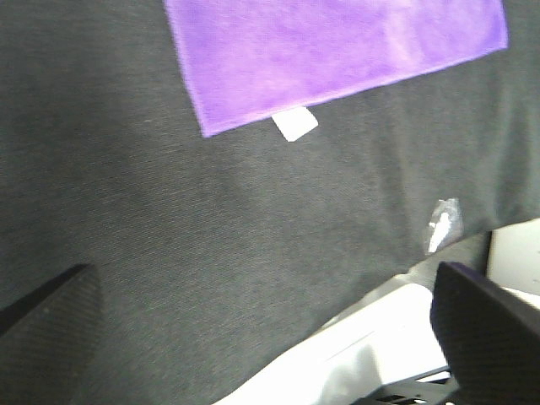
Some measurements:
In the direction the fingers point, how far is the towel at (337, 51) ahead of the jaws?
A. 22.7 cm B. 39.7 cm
A. 22.7 cm

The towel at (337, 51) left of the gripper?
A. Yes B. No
B. No

